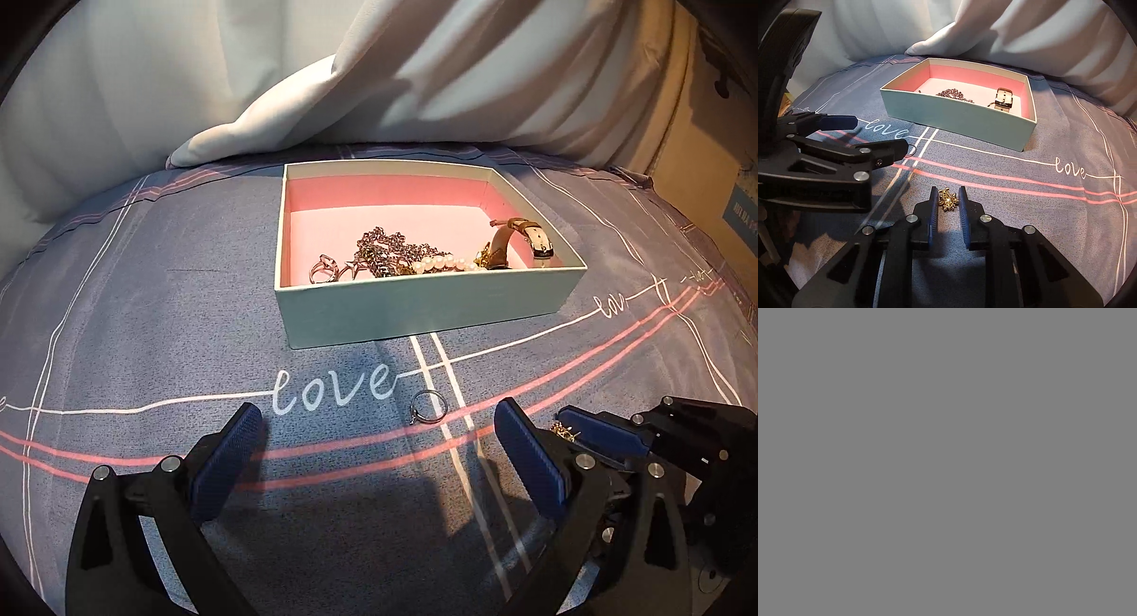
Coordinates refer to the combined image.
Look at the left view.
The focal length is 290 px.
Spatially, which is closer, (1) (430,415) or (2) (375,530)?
(2) (375,530)

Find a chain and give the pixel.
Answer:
[393,251]

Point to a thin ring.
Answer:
[427, 408]

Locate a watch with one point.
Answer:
[521, 239]

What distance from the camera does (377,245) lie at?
0.224 meters

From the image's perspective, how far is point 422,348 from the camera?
17.1 centimetres

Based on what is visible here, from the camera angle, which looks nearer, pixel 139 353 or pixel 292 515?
pixel 292 515

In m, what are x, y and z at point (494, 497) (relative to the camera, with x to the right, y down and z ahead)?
(0.057, 0.086, 0.114)

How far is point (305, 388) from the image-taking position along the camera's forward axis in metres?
0.143

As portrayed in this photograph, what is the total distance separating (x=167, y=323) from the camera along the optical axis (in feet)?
0.516

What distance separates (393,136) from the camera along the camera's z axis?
33.1 cm

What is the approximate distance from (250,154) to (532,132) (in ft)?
1.490

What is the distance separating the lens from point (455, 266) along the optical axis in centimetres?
21.4

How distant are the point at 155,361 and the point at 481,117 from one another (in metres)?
0.449

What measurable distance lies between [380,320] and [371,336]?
0.044ft

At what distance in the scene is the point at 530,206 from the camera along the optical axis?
0.211m

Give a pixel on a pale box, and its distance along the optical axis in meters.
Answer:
(426, 309), 0.158 meters

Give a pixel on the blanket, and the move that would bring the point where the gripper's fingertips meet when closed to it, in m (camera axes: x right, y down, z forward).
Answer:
(143, 309), offset (-0.175, -0.042, 0.033)

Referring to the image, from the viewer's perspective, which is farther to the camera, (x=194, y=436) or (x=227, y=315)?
(x=227, y=315)

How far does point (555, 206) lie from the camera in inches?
11.82

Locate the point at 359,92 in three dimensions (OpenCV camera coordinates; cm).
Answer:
(-2.0, -24.7, 24.5)

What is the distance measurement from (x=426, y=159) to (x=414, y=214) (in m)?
0.143
